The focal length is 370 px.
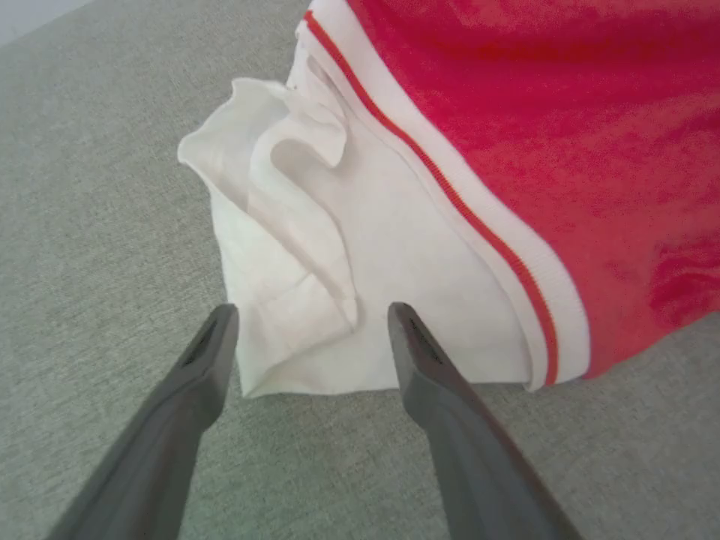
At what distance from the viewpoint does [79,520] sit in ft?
0.157

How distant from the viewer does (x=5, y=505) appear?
0.103 metres

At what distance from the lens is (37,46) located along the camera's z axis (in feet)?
0.696

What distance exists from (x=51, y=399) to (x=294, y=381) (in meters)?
0.082

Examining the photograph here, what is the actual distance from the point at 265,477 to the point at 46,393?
7.9 centimetres

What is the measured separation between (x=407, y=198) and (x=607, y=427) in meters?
0.094

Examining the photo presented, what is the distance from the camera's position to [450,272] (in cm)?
12.5

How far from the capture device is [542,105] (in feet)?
0.465

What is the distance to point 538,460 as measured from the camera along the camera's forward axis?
0.113 metres

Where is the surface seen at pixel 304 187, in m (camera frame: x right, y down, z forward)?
(-0.020, -0.029, 0.130)

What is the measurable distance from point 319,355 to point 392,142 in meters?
0.082

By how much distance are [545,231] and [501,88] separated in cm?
5.9

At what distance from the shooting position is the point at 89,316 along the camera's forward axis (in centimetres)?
12.3

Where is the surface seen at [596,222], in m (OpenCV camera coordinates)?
(0.077, -0.016, 0.126)

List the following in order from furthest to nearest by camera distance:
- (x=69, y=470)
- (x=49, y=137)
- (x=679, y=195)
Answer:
(x=49, y=137) > (x=679, y=195) > (x=69, y=470)

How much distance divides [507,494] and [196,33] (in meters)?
0.240

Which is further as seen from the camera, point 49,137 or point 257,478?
point 49,137

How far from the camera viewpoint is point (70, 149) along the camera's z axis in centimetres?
15.9

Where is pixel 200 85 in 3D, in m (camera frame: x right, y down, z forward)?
(-0.076, -0.088, 0.169)

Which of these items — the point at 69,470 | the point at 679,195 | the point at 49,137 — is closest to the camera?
the point at 69,470

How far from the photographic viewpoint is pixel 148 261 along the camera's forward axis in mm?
130

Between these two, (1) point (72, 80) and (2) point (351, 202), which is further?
(1) point (72, 80)

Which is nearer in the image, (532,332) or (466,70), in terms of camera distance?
(532,332)
